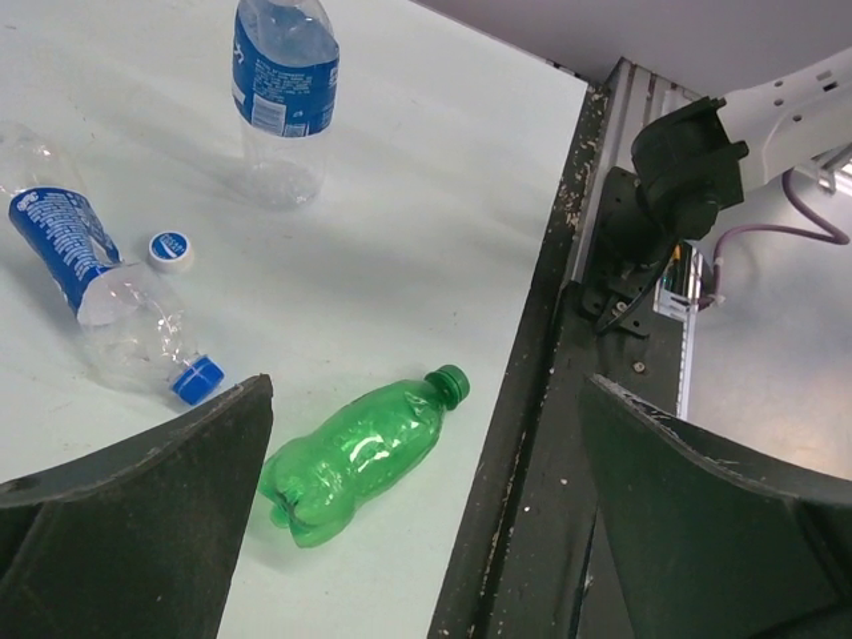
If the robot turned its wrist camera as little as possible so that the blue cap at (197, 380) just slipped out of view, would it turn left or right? Right
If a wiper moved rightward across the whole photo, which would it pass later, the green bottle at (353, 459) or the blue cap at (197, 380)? The green bottle
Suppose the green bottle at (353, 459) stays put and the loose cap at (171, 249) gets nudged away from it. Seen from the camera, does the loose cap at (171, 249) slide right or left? Left
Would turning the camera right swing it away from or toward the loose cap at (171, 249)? Away from
